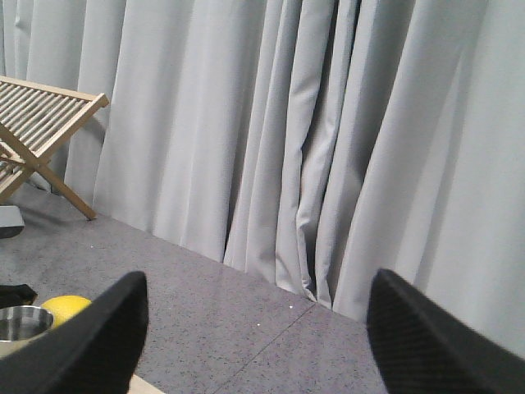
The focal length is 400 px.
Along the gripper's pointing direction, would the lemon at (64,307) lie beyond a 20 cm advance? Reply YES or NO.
YES.
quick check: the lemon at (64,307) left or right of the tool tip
Left.
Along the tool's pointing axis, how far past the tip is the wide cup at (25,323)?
Approximately 19.2 cm.
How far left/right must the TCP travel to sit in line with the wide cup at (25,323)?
20.7 cm to the left.
